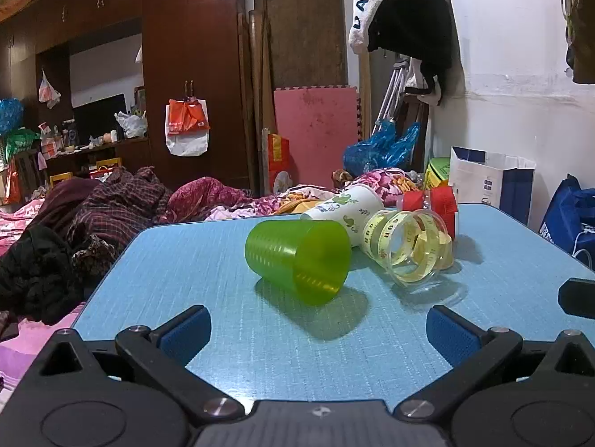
Q1. After spinning the image half a turn, is the white paper bag located at (492, 178) on the left-hand side?
A1. yes

Q2. When adding a border on one side to centre the white paper bag located at (492, 178), which side gets the border, left or right?
A2. right

